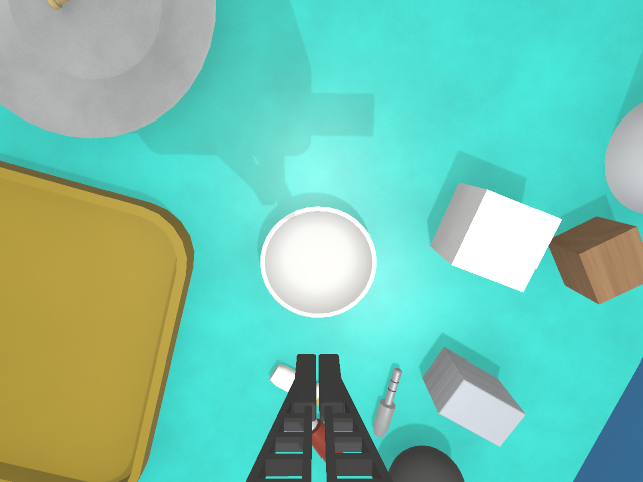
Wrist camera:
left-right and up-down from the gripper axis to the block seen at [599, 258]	right 18 centimeters / up 2 centimeters
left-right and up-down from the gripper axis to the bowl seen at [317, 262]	right 0 centimeters / up 1 centimeter
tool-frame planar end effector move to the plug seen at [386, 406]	right 5 centimeters / down 10 centimeters
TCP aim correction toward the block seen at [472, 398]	right 10 centimeters / down 7 centimeters
